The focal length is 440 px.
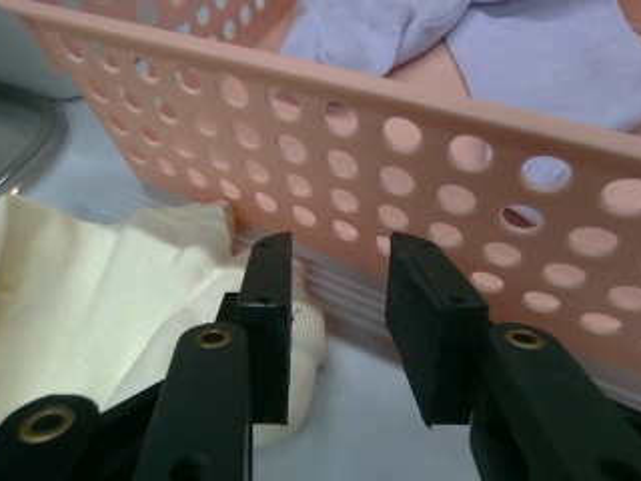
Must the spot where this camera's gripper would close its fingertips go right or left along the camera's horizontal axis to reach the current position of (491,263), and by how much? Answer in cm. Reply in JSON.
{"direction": "right", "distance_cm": 4.2}

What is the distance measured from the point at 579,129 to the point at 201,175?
12.1 cm

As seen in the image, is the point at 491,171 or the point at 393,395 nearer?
the point at 491,171

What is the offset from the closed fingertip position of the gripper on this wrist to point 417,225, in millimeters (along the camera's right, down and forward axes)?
(22, -11, 8)

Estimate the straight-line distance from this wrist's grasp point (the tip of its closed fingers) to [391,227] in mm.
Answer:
24

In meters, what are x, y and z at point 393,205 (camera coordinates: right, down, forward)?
(0.020, -0.009, 0.118)

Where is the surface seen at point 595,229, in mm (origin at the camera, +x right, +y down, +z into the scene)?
(58, -2, 93)

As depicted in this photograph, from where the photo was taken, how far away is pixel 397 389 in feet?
0.44

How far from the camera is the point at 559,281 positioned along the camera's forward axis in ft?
0.37

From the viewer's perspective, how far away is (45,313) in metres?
0.15

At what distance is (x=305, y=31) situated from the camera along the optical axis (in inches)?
8.50

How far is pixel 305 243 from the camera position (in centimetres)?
16.0

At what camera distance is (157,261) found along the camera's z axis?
153 mm

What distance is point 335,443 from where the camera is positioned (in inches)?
4.93

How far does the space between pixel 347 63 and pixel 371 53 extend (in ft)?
0.04

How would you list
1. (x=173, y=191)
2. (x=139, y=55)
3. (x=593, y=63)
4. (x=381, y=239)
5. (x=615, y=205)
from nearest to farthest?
1. (x=615, y=205)
2. (x=139, y=55)
3. (x=381, y=239)
4. (x=173, y=191)
5. (x=593, y=63)

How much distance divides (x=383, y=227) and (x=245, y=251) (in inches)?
2.15

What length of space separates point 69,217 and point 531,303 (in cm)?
16.7

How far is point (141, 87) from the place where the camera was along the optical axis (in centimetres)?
12.8

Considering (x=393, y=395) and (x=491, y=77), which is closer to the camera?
(x=393, y=395)

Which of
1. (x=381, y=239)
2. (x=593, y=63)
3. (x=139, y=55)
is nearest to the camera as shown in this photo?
(x=139, y=55)

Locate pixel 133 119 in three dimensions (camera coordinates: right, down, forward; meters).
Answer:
(-0.064, -0.041, 0.145)

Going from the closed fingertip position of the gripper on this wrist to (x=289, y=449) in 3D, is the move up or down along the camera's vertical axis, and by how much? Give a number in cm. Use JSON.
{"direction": "down", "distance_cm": 5.4}

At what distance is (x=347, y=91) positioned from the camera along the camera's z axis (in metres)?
0.09

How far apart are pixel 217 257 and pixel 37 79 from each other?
0.495 feet

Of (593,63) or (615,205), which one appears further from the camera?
(593,63)

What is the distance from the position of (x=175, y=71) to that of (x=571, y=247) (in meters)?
0.11
